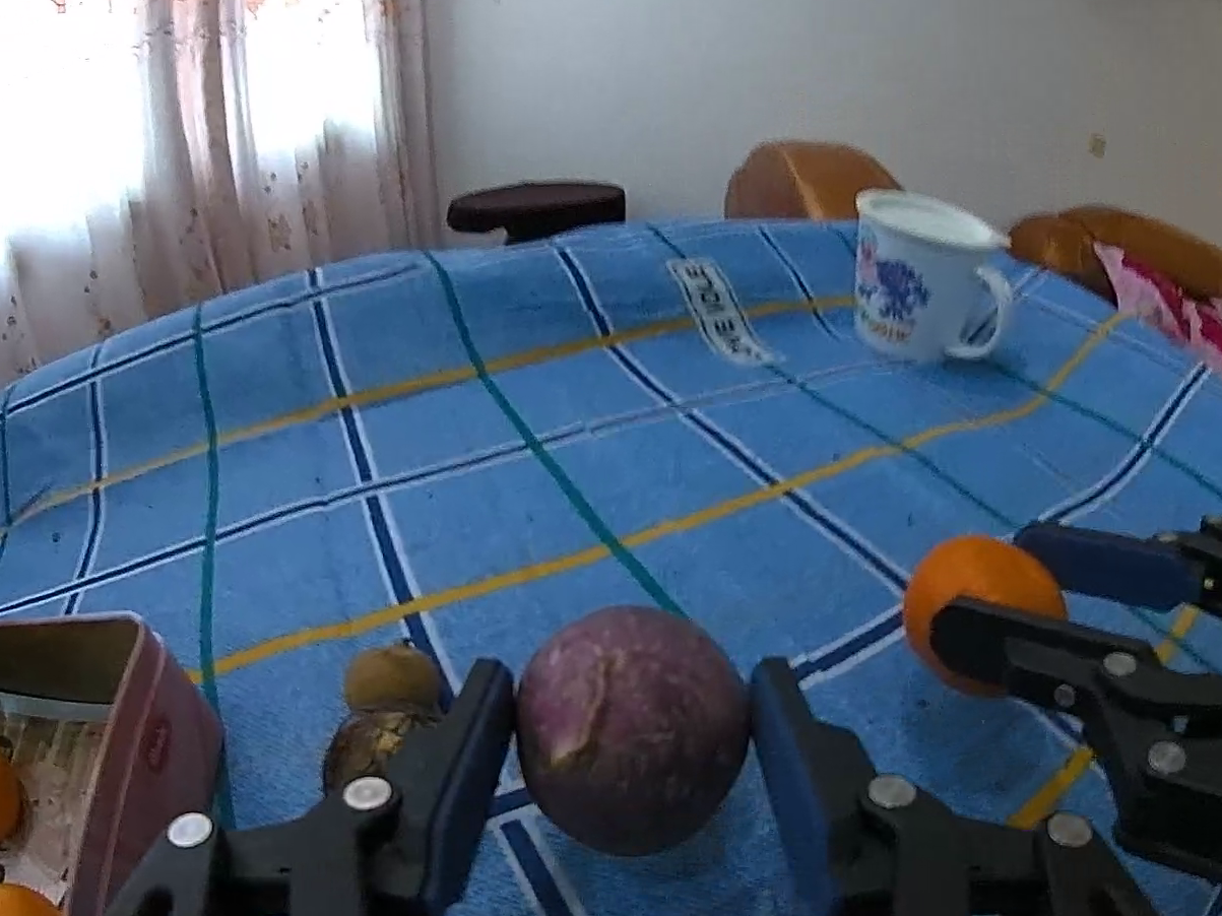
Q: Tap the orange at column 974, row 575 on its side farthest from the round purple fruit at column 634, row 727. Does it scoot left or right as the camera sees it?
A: left
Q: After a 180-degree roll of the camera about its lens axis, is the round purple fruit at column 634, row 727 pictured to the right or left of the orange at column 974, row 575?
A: right
